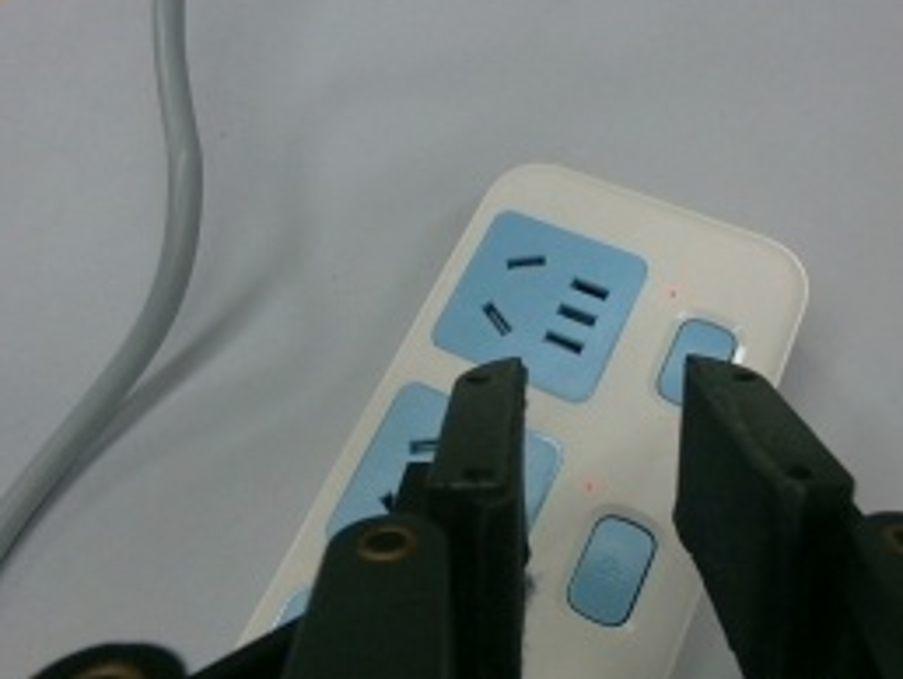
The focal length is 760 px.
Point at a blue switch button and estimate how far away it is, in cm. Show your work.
Position in the image: (610, 568)
Edge pixels: (592, 617), (632, 523)
Apparent size = sqrt((632 - 592)^2 + (617 - 523)^2) = 102 px
Real size ≈ 1.7 cm
Depth = focal length * real size / apparent size = 760 * 1.7 / 102 = 12.7 cm
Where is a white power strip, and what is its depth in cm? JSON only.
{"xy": [596, 285], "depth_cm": 15.2}
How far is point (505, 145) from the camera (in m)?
0.202
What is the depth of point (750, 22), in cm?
21.3
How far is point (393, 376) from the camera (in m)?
0.148
